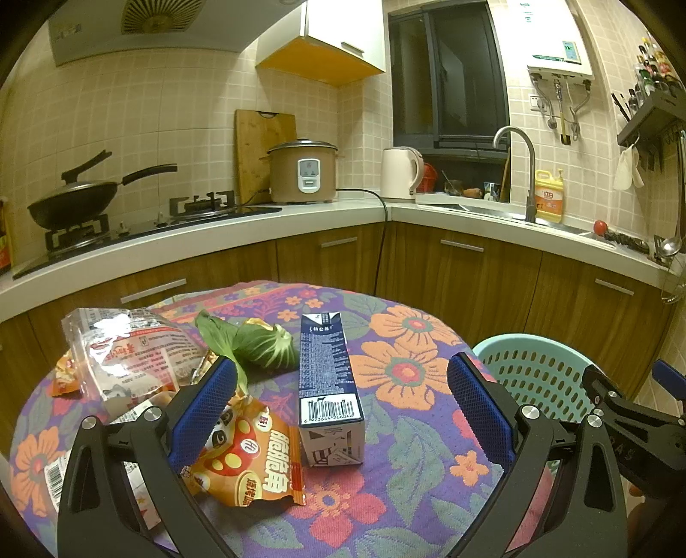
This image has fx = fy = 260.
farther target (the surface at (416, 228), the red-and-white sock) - no red-and-white sock visible
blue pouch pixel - no blue pouch in view
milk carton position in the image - (327, 386)
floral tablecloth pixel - (411, 368)
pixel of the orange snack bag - (253, 459)
